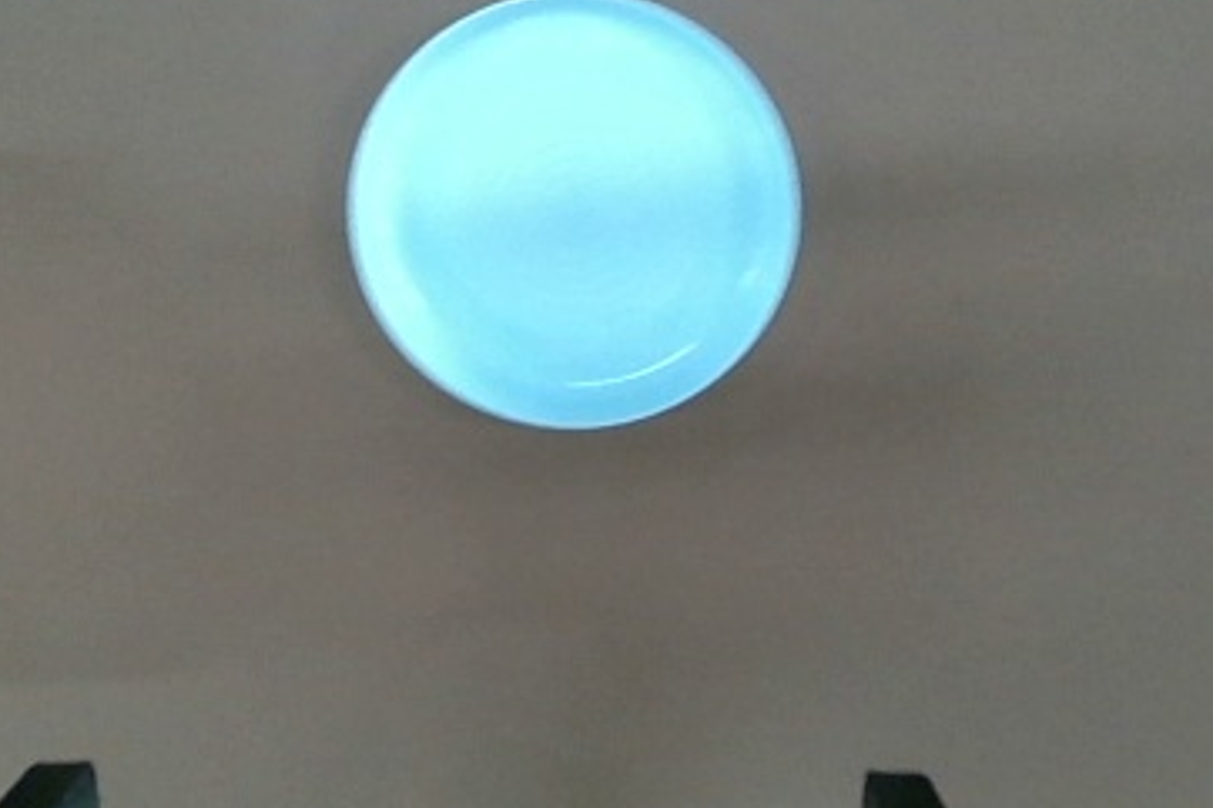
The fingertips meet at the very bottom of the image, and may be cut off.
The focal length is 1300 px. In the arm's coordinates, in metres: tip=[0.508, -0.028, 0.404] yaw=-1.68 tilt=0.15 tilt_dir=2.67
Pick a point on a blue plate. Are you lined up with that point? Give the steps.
Blue plate: pixel (574, 206)
Where the gripper would land: (597, 228)
Error right in the picture: about -0.009 m
Error up in the picture: about 0.010 m
Picture right, in the arm's axes = (cos(yaw), sin(yaw)) = (cos(-1.68), sin(-1.68)) = (-0.109, -0.994)
Picture up, in the arm's axes = (-sin(yaw), cos(yaw)) = (0.994, -0.109)
Move = error right * picture right + error up * picture up = -0.009 * (-0.109, -0.994) + 0.010 * (0.994, -0.109) = (0.011, 0.008) m
Goal = tip + move = (0.508, -0.028) + (0.011, 0.008) = (0.519, -0.020) m
Distance to move = sqrt(0.011^2 + 0.008^2) = 0.014 m
Lined up (within 0.02 m)? 0.014 < 0.02, so yes
